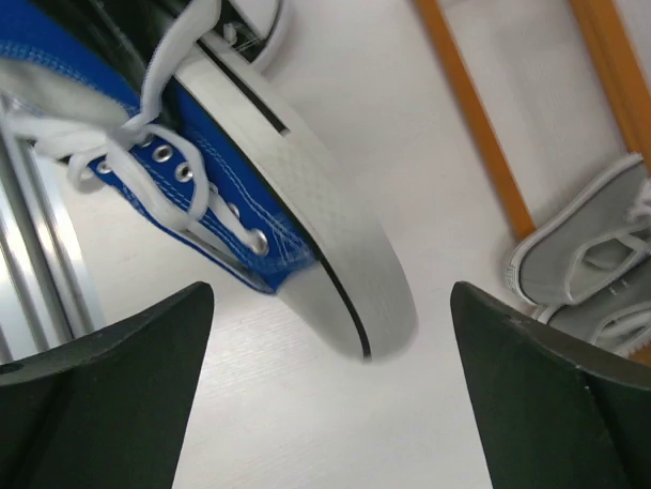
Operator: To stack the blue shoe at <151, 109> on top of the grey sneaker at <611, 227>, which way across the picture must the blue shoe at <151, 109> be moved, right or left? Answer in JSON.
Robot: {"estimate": "right"}
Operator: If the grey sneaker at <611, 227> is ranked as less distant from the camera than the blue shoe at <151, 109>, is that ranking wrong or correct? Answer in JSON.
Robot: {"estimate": "wrong"}
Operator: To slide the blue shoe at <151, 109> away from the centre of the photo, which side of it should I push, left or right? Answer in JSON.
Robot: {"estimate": "right"}
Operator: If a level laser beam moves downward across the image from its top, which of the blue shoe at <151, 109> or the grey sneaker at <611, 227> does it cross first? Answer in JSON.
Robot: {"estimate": "the blue shoe"}
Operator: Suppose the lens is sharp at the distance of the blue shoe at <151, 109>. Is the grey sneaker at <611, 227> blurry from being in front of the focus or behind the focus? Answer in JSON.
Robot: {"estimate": "behind the focus"}
